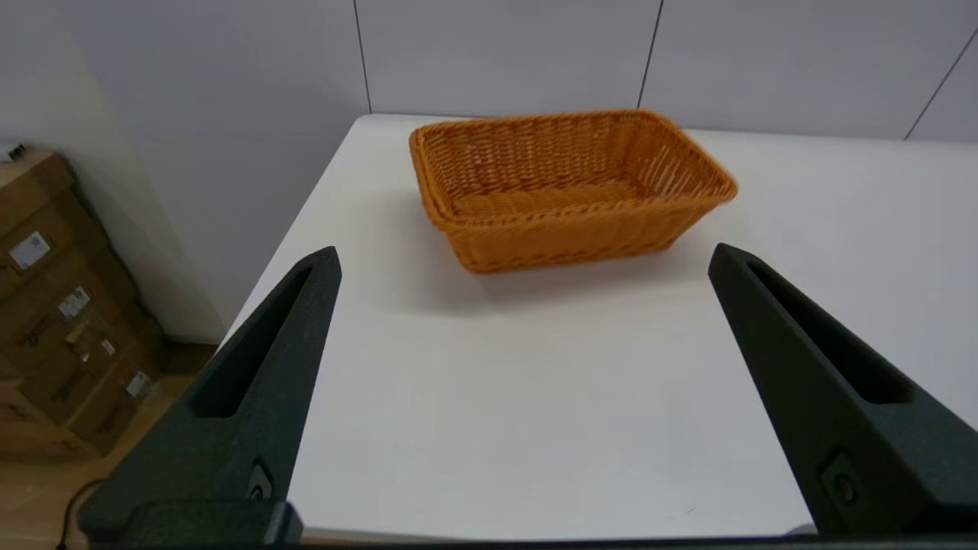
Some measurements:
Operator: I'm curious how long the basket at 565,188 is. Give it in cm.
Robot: That's around 29.7 cm.
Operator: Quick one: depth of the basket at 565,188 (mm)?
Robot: The basket at 565,188 sits about 609 mm away.
